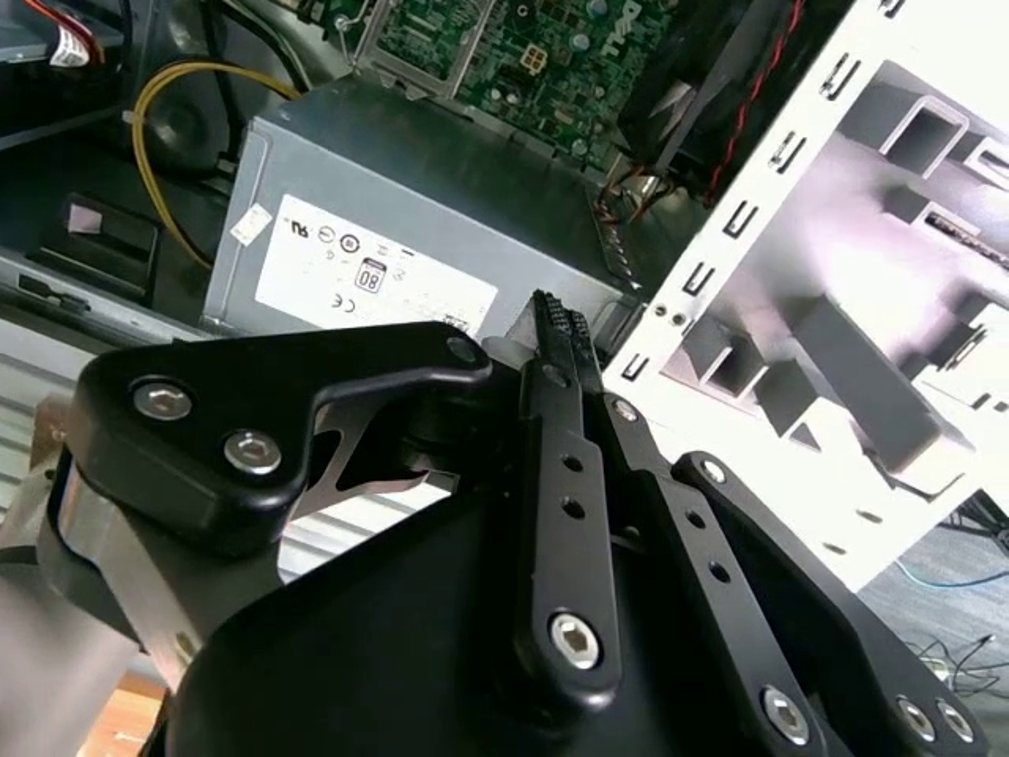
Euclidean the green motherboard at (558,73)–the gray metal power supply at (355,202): 0.160 metres.
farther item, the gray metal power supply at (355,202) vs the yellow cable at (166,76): The yellow cable.
